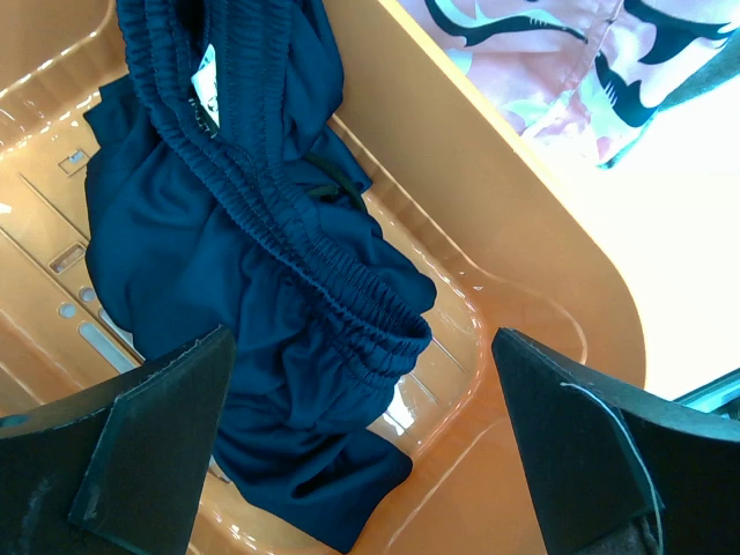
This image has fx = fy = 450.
Which way is the basket at <520, 221>, left or right of the gripper jaws?
right

What distance is the navy shorts at <232, 266> from the robot's fingertips? Measure in meters.
0.128

Would a 0.2 m advance of the TCP along its approach vector fall short of the basket at <520, 221>? Answer yes or no.
no

